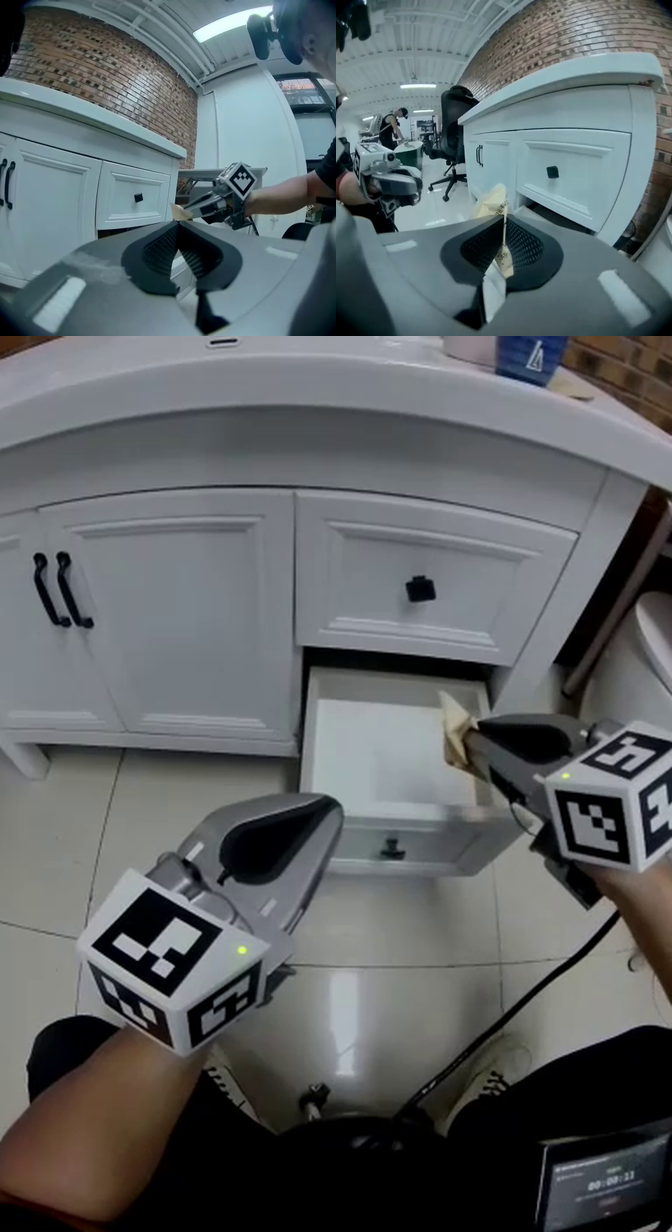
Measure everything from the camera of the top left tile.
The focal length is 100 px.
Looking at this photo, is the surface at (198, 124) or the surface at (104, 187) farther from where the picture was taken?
the surface at (198, 124)
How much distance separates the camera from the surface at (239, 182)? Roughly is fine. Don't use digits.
one hundred eighty-seven millimetres
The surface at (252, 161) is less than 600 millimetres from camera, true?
no
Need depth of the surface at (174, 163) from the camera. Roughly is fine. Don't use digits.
four hundred eighty millimetres
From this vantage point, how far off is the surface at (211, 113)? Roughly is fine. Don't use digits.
one thousand two hundred eighty-seven millimetres
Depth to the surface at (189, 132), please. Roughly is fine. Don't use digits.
one thousand three hundred six millimetres
